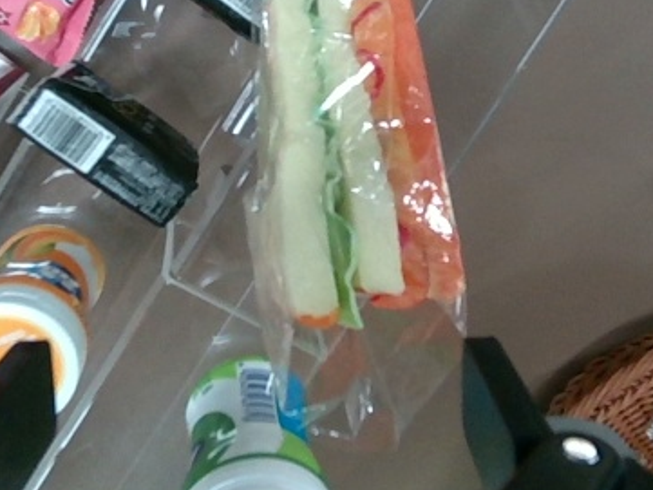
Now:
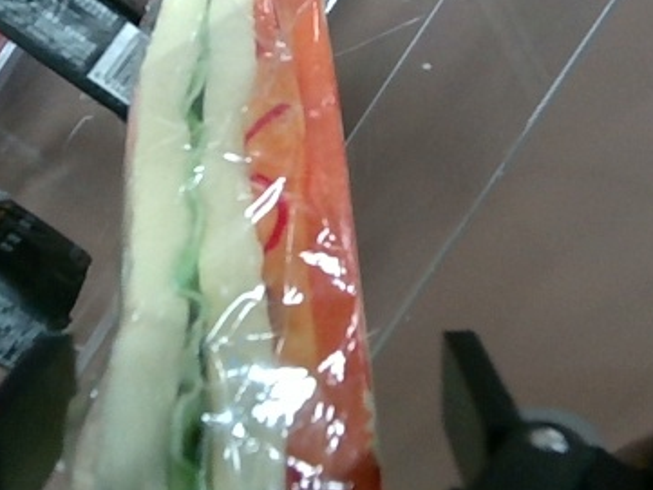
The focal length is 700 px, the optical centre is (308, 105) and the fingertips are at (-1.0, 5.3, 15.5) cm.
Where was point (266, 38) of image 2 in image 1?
out of view
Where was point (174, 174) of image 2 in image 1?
[305, 49]
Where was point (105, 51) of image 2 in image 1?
out of view
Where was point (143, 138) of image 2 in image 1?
[280, 26]
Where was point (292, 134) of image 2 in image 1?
[384, 22]
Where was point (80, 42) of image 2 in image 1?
out of view
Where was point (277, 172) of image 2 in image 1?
[375, 47]
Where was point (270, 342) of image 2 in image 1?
[381, 153]
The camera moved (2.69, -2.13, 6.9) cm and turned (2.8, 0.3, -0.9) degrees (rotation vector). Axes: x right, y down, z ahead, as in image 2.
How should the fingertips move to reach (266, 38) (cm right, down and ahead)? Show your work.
Same point in image 1: out of view, so can't triangulate
Estimated depth: about 17.2 cm
Right of the camera = (x - centre x) * depth / focal length = (266 - 308) * 17.2 / 700 = -1.0 cm
Down from the camera = (y - centre y) * depth / focal length = (38 - 105) * 17.2 / 700 = -1.6 cm
From the fingertips = (right, down, depth) - fingertips = (-1.0, -1.6, 17.2) - (-1.0, 5.3, 15.5) = (0.0, -6.9, 1.7) cm
Is that point where the fingertips would close? no
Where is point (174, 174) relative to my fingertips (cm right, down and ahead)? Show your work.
Same point in image 1: (305, 49)
Lens distortion: small
Corrected for the turn = (305, 49) rotated by (-2.8, -0.3, 0.9) degrees = (302, 83)
Parallax in x = 302 - 174 = 128 px
Pixels from centre = 302 - 308 = -6 px
Depth = (focal length * move right - pixels from centre * move ahead) / parallax = (700 * 2.69 - (-6) * 6.9) / 128 = (1883 - (-41.4)) / 128 = 1924.4 / 128 = 15.0 cm
Right of the camera = (x - centre x) * depth / focal length = (174 - 308) * 15.0 / 700 = -2.9 cm
Down from the camera = (y - centre y) * depth / focal length = (174 - 105) * 15.0 / 700 = 1.5 cm
From the fingertips = (right, down, depth) - fingertips = (-2.9, 1.5, 15.0) - (-1.0, 5.3, 15.5) = (-1.9, -3.8, -0.5) cm
Is that point where the fingertips would close? no
